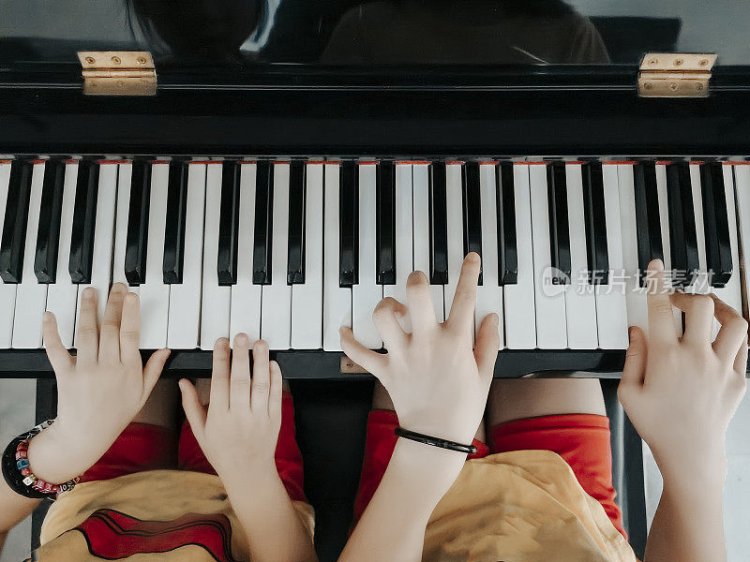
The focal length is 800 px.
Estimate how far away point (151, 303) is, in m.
0.623
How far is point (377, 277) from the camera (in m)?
0.624
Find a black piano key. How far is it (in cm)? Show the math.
Location: (262, 223)
Edge pixels: (261, 284), (265, 160)
Apparent size = √((265 - 261)² + (284 - 160)²) = 124 px
Real size ≈ 9.7 cm
Distance from the camera = focal length × real size / apparent size = 800 × 9.7 / 124 = 62.6 cm
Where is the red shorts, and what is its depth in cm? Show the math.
Location: (514, 436)
Edge pixels: (366, 450), (611, 453)
Apparent size = √((611 - 366)² + (453 - 450)²) = 245 px
Real size ≈ 22.4 cm
Distance from the camera = focal length × real size / apparent size = 800 × 22.4 / 245 = 73.1 cm
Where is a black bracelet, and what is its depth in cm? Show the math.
Location: (435, 441)
Edge pixels: (395, 432), (475, 451)
Apparent size = √((475 - 395)² + (451 - 432)²) = 82 px
Real size ≈ 6.0 cm
Distance from the camera = focal length × real size / apparent size = 800 × 6.0 / 82 = 58.5 cm
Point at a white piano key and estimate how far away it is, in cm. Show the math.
Location: (330, 268)
Edge pixels: (332, 163), (336, 350)
Apparent size = √((336 - 332)² + (350 - 163)²) = 187 px
Real size ≈ 14.7 cm
Distance from the camera = focal length × real size / apparent size = 800 × 14.7 / 187 = 62.9 cm
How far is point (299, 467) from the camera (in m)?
0.711
